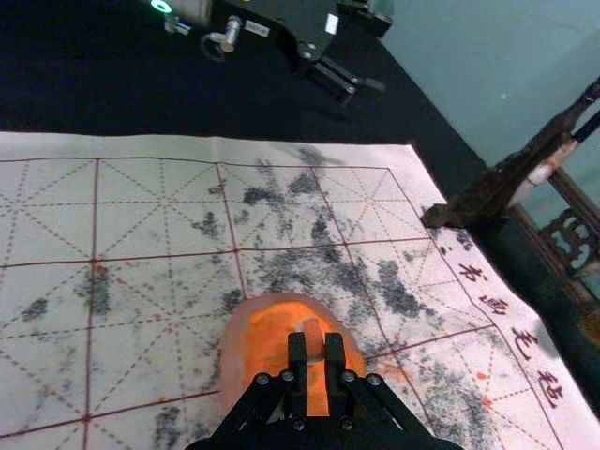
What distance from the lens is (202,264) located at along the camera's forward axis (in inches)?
10.74

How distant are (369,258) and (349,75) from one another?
0.498 ft

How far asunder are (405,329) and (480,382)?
63 mm

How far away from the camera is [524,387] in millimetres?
273

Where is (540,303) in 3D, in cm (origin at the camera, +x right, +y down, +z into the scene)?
(22.8, 7.3, 34.3)

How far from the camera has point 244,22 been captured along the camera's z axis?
0.921 ft

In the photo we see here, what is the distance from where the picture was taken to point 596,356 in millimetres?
316

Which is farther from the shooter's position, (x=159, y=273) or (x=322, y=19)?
(x=322, y=19)

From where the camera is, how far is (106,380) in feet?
0.679

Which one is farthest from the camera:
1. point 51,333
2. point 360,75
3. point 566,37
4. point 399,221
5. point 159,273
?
point 360,75

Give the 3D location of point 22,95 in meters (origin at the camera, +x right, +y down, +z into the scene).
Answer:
(-0.247, -0.117, 0.328)

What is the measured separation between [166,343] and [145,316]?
0.023m

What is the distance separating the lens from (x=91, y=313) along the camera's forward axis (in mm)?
227

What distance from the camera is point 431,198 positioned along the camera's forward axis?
406mm

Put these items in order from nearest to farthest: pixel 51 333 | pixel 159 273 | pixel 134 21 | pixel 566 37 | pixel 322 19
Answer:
pixel 51 333 → pixel 159 273 → pixel 322 19 → pixel 566 37 → pixel 134 21

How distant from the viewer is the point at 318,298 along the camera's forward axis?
0.283m

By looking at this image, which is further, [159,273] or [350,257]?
[350,257]

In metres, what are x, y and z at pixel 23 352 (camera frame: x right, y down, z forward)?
(-0.153, 0.071, 0.204)

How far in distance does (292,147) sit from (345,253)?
0.140 meters

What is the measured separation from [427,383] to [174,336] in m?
0.175

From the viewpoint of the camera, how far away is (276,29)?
11.09 inches

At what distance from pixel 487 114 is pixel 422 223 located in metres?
0.221

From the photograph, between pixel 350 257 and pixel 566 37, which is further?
pixel 566 37
